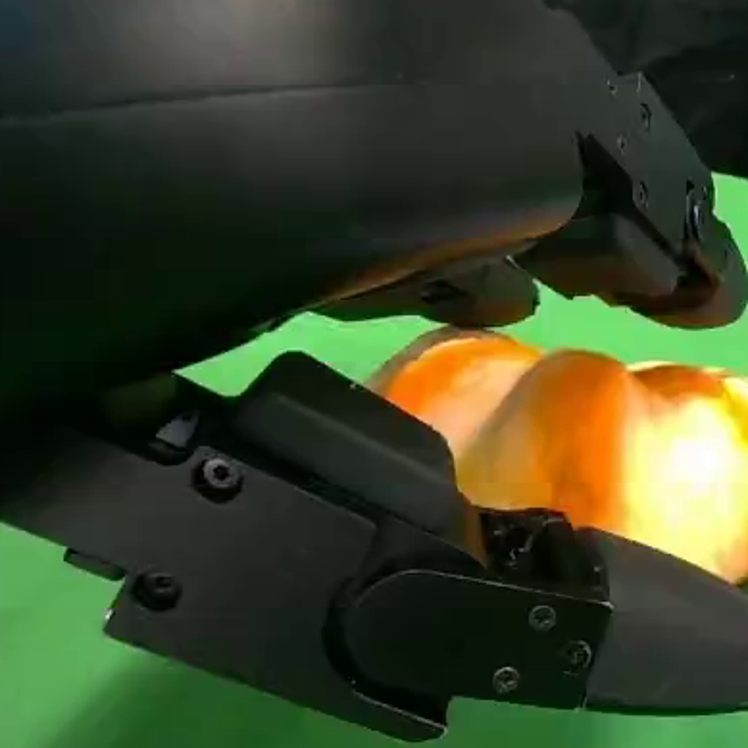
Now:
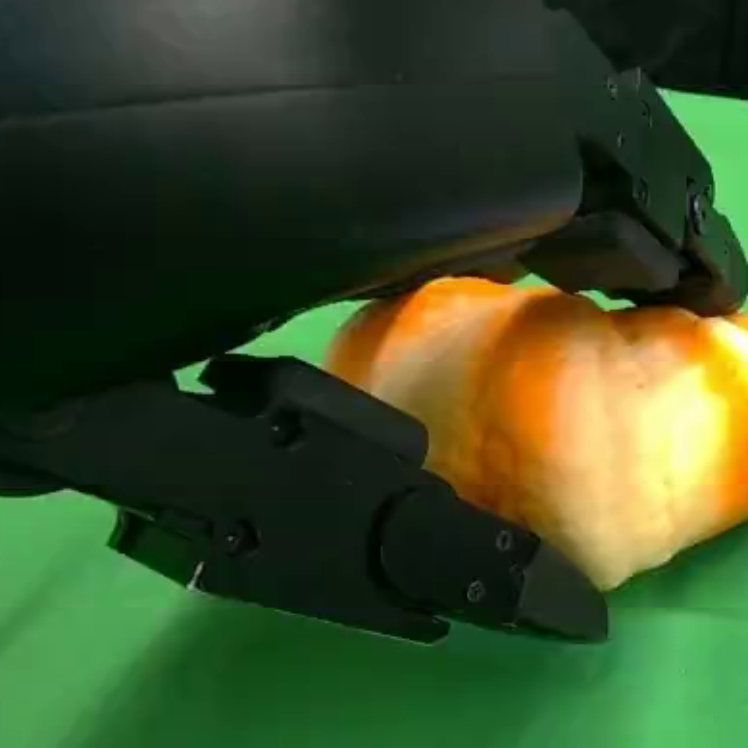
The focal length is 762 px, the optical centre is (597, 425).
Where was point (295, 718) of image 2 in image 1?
[290, 747]
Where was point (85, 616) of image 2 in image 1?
[92, 628]
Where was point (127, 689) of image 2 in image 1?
[128, 704]
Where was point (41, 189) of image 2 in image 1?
on the gripper
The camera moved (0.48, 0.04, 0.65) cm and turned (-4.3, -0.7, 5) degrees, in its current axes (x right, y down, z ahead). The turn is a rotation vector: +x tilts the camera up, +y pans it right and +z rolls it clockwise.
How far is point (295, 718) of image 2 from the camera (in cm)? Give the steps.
In image 1: (290, 747)
Lens distortion: small
Without the rotation = (290, 747) rotated by (4.3, 0.7, -5) degrees = (335, 704)
Parallax in x = 335 − 295 = 40 px
Pixels from centre = 335 − 597 = -262 px
Depth = (focal length × move right − pixels from centre × move ahead) ÷ parallax = (762 × 0.48 − (-262) × 0.65) ÷ 40 = (365.76 − (-170.3)) ÷ 40 = 536.06 ÷ 40 = 13.4 cm
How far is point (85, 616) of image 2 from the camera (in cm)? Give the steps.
In image 1: (92, 628)
Lens distortion: too large to triangulate
Estimated depth ≈ 14.6 cm
